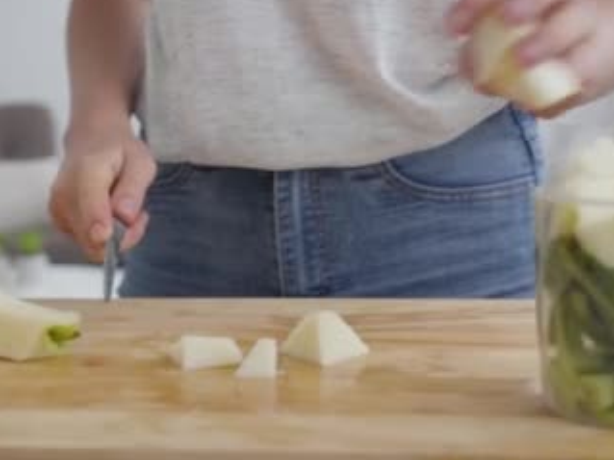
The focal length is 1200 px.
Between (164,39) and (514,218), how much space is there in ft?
1.15

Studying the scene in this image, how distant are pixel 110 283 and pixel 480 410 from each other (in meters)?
0.42

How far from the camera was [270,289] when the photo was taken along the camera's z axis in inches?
42.7

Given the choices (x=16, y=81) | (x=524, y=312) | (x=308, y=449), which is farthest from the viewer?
(x=16, y=81)

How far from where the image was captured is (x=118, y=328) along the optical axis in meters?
0.96

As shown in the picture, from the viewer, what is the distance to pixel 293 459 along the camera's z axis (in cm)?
65

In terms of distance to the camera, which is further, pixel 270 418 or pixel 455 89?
pixel 455 89

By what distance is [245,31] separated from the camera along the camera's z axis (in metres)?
1.03

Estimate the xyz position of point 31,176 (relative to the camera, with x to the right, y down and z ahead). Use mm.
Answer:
(-1042, -204, 4525)

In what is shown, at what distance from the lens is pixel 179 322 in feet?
3.21

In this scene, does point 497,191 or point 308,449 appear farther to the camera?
point 497,191

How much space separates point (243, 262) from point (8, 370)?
0.95ft

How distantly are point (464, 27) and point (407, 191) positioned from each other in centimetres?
35

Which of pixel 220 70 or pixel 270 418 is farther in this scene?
pixel 220 70

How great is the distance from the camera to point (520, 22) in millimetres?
688

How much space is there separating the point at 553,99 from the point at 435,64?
0.98 feet

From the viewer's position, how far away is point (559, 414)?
2.41ft

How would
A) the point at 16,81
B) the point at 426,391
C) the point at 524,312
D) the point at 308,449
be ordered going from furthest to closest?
the point at 16,81, the point at 524,312, the point at 426,391, the point at 308,449

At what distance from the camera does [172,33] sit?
1.06 metres

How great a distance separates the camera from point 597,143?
0.74m

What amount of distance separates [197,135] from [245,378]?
29 centimetres

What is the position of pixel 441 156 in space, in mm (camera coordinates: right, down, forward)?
(116, -63, 1041)

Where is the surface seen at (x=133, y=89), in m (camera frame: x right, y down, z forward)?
(-0.17, -0.14, 1.18)
